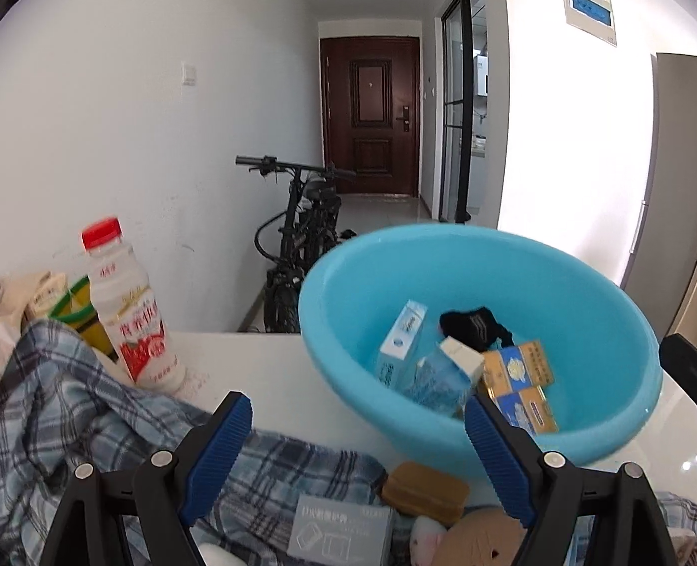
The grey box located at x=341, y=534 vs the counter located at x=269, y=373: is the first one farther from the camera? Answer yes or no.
No.
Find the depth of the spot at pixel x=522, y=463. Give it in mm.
63 millimetres.
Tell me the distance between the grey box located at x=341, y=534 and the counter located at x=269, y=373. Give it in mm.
203 millimetres.
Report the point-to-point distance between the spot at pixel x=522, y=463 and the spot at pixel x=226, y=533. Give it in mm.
202 millimetres.
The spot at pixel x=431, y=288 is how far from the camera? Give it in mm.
354 millimetres.
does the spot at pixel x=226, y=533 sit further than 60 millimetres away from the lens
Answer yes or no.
Yes.
